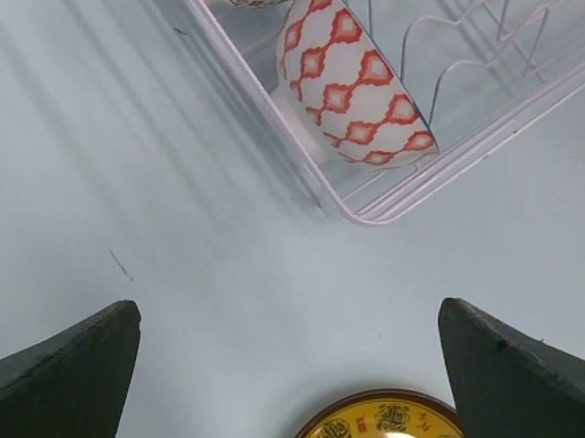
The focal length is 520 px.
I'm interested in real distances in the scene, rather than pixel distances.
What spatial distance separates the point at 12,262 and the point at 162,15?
19.6cm

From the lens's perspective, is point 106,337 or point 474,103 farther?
point 474,103

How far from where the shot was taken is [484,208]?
369 mm

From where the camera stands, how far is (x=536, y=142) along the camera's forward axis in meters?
0.381

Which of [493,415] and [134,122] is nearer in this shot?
[493,415]

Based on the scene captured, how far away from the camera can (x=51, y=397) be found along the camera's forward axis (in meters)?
0.099

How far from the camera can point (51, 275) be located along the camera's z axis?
0.338m

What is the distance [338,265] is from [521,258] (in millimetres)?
129

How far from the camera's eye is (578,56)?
0.395 m

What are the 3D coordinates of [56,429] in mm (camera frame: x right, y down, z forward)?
(-46, 41, 100)

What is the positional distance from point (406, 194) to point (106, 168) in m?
0.205

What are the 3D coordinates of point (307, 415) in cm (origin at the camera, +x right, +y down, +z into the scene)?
(0.9, 12.7, 33.7)

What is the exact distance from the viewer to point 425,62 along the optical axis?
1.260ft

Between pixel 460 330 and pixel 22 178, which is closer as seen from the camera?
pixel 460 330

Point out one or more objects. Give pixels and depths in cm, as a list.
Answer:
- red patterned bowl (349, 79): 23.4 cm

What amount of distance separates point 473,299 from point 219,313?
0.172 m

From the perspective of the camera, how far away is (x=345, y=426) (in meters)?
0.301

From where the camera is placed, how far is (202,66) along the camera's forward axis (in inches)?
14.56
